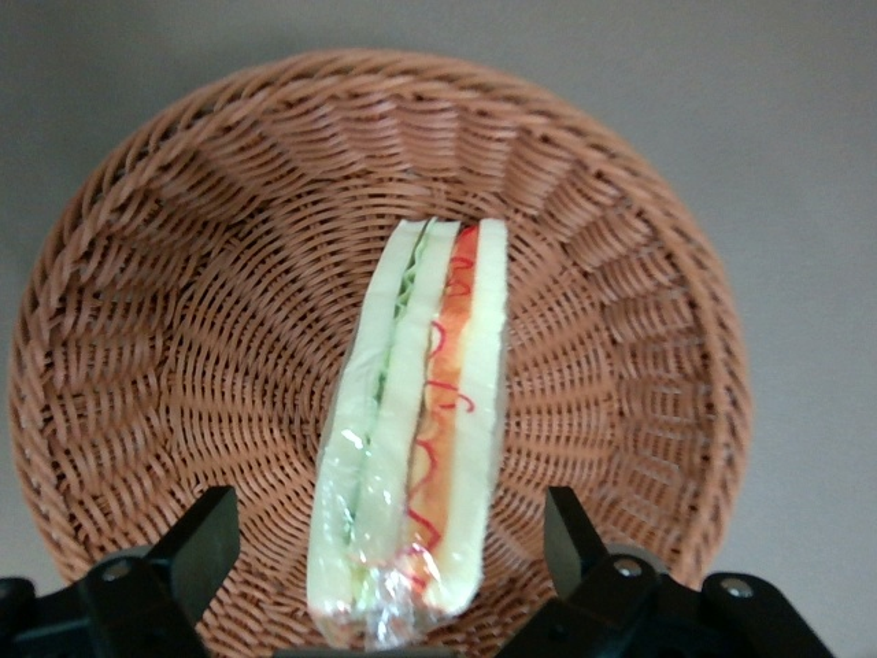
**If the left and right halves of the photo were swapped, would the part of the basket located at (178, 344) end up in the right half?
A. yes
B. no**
A

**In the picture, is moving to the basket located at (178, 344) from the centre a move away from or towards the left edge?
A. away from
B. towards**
B

